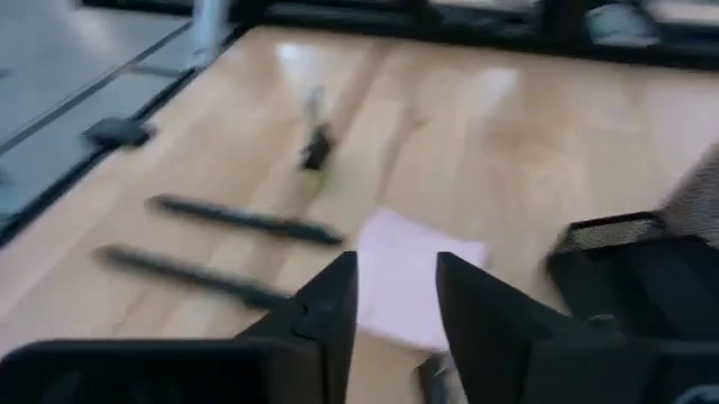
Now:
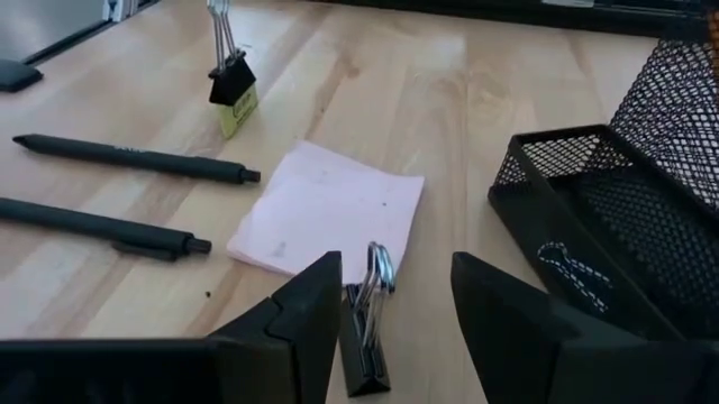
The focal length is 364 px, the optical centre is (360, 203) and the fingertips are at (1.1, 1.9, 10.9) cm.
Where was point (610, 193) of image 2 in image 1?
[654, 263]
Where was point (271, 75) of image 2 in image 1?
[344, 125]
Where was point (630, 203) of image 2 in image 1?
[672, 273]
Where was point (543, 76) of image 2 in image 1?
[596, 126]
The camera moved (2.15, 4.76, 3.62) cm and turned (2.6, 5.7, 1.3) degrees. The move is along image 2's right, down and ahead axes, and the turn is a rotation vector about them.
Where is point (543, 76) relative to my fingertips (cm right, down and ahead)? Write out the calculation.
Match in image 1: (596, 126)
Lens distortion: small
With the camera's turn undone = (596, 126) rotated by (-2.6, -5.7, -1.3) degrees = (544, 142)
Parallax in y = 142 − 76 = 66 px
Pixels from centre = 142 − 203 = -61 px
Depth = (focal length × move down − pixels from centre × move ahead) ÷ parallax = (364 × 4.76 − (-61) × 3.62) ÷ 66 = (1732.64 − (-220.82)) ÷ 66 = 1953.46 ÷ 66 = 29.6 cm
Right of the camera = (x − centre x) × depth ÷ focal length = (543 − 360) × 29.6 ÷ 364 = 14.9 cm
Down from the camera = (y − centre y) × depth ÷ focal length = (76 − 203) × 29.6 ÷ 364 = -10.3 cm
Offset = (right, down, depth) − fingertips = (14.9, -10.3, 29.6) − (1.1, 1.9, 10.9) = (13.8, -12.2, 18.7) cm
Between the fingers? no
